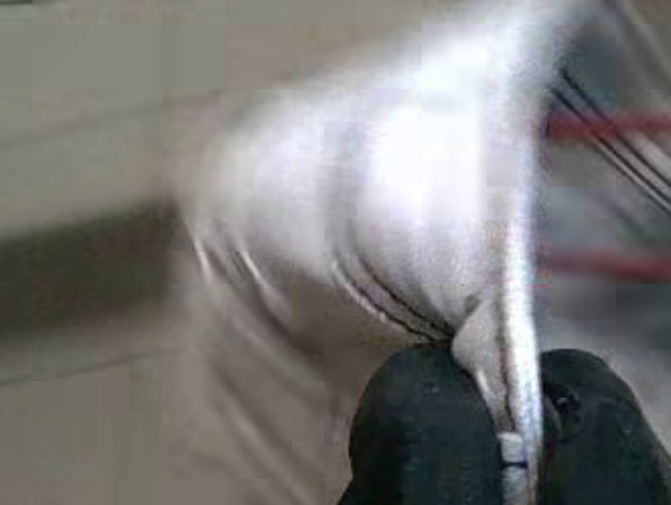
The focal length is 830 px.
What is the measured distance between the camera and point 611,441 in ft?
0.216

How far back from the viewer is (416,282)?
9.2cm

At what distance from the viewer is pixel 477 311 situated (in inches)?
3.21

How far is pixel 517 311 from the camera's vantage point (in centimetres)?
7.8

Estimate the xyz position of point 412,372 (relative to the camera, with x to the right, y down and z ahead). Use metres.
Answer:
(0.007, 0.012, 0.078)

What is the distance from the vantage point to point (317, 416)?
127mm

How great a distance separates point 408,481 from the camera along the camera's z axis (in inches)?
2.49

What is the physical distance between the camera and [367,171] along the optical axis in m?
0.108

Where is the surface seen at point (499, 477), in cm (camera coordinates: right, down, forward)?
(1.3, 1.9, 6.5)

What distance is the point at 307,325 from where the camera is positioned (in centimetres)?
11.9

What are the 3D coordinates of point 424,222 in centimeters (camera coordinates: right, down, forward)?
(1.0, -0.3, 9.4)

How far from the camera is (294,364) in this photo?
0.412 ft
